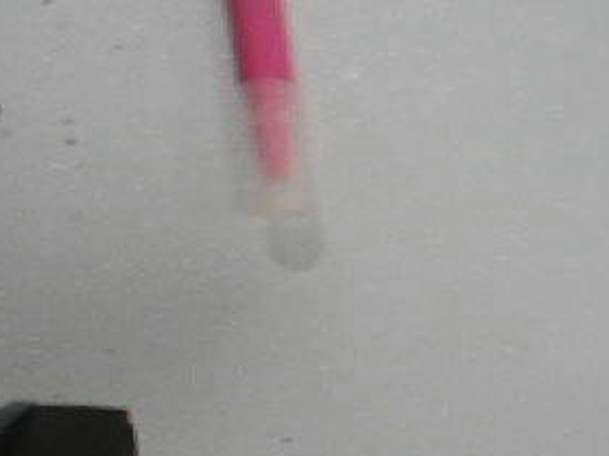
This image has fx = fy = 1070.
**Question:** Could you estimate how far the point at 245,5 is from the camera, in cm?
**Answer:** Approximately 29.3cm.

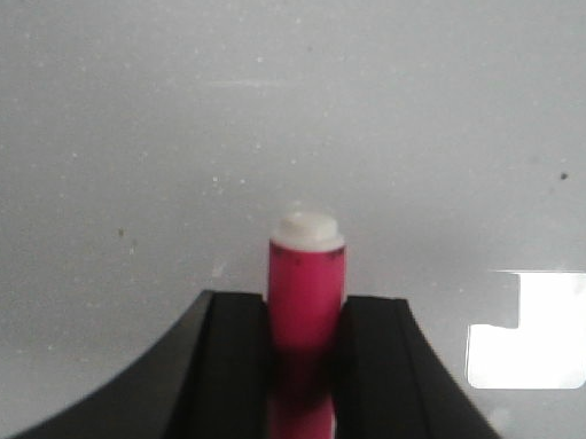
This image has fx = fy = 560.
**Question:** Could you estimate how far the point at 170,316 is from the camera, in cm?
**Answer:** Approximately 13.1cm.

